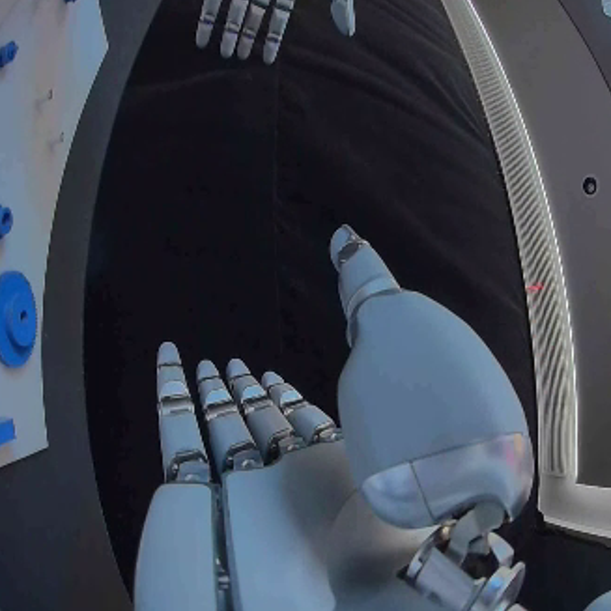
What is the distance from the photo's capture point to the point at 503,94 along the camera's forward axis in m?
0.907

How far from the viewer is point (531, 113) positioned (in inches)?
31.26

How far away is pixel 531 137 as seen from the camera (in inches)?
32.24

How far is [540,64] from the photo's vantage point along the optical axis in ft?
2.228

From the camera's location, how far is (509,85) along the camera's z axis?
2.842ft

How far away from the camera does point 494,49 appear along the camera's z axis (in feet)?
2.930

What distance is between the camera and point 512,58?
0.813 meters
